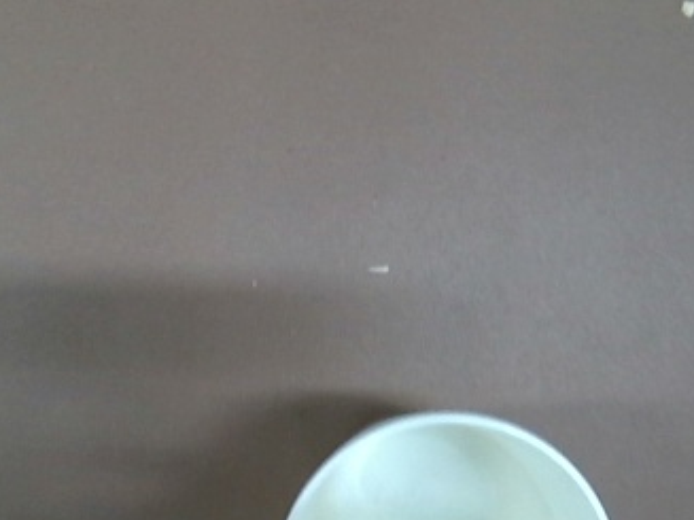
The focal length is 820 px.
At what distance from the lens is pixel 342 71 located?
26.5 cm

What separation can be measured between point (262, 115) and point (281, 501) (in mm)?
123

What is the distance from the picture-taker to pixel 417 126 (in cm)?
26.4

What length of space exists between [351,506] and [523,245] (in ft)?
0.324

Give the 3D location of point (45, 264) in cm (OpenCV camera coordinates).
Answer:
(-9.6, 0.2, 26.0)

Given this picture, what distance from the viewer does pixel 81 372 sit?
0.847ft

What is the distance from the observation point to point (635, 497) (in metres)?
0.259

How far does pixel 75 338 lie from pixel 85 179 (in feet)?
0.165

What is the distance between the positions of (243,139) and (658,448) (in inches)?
6.52

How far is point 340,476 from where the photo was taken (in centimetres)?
25.2

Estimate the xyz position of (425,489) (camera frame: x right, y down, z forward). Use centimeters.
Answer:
(2.5, 7.2, 25.3)

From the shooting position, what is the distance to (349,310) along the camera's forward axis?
26.1 cm

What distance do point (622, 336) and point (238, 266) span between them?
0.408 ft

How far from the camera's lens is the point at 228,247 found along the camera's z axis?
261 mm

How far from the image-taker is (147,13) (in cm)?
26.5

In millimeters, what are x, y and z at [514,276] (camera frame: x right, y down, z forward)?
(53, 6, 262)

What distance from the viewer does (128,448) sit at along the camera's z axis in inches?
10.11

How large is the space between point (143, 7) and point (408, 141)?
9.3cm
